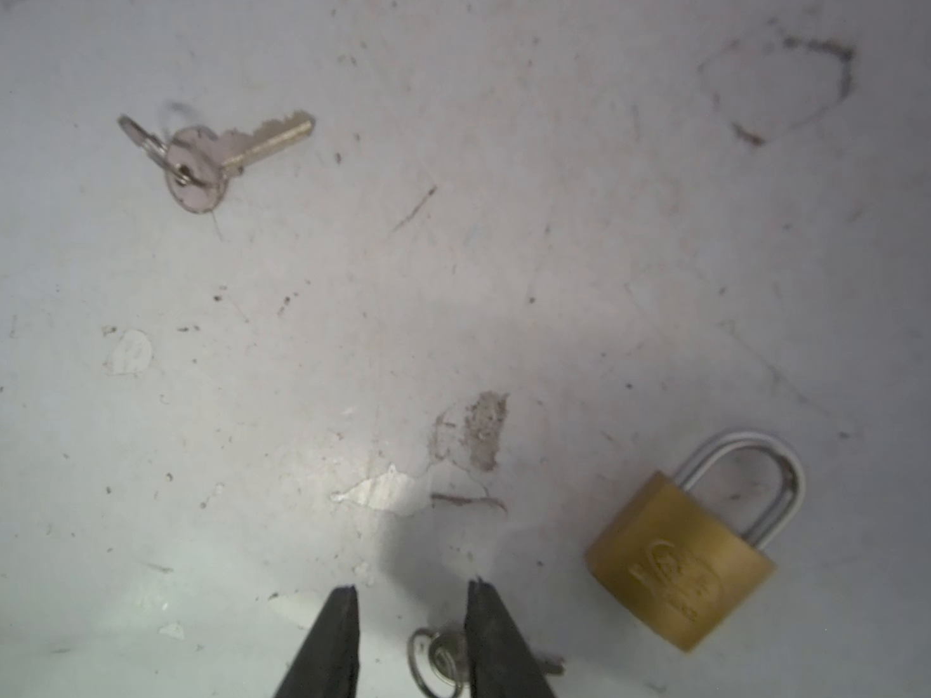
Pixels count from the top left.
**Question:** Which way would a fan aimed from the small key near (197, 159) at the brass padlock near (667, 558) push the air, right or left as seen by the camera?
**Answer:** right

**Question:** After mirroring the image left-to-right, is the small key near (197, 159) on the right or left side?
**Answer:** right

